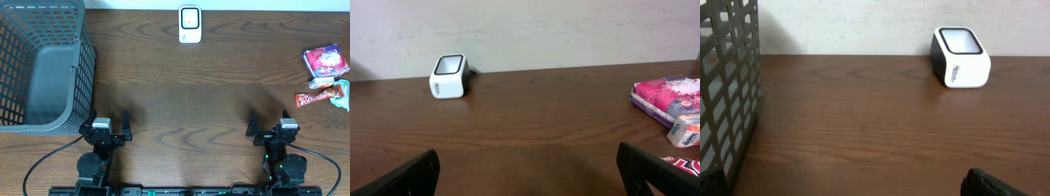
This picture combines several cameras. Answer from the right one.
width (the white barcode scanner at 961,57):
119 mm.
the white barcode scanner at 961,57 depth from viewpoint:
456 mm.
